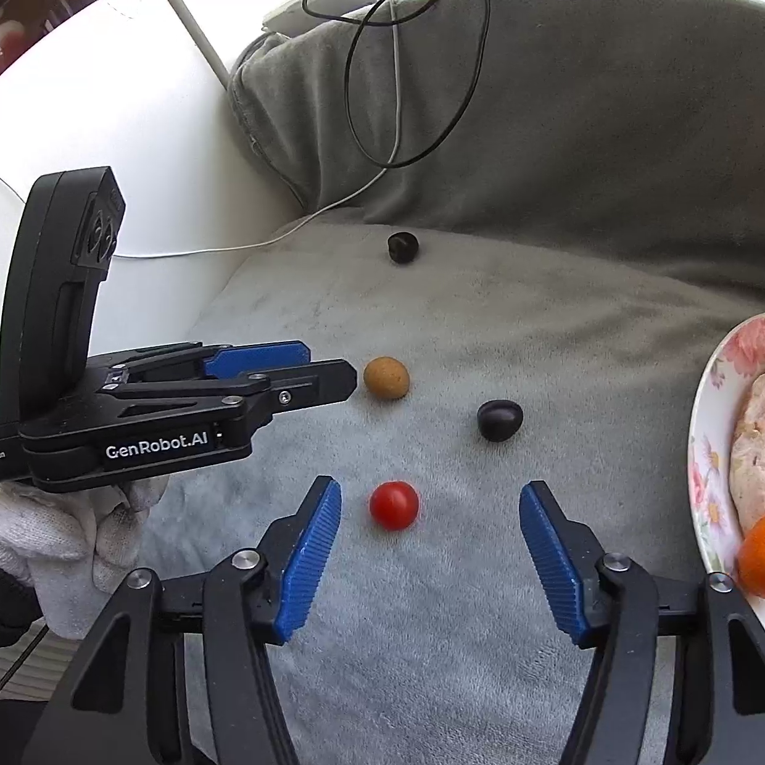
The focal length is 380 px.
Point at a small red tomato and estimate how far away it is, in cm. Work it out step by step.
Position in the image: (393, 505)
Endpoints: (369, 505), (418, 505)
Size in the image = 418 − 369 = 49 px
Physical size ≈ 2.5 cm
Distance from the camera = focal length × physical size / size in the image = 380 × 2.5 / 49 = 19.4 cm
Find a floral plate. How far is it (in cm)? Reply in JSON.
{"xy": [730, 371], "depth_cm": 14.4}
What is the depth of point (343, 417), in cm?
23.6
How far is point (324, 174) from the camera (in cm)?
34.1
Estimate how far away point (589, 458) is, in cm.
17.5
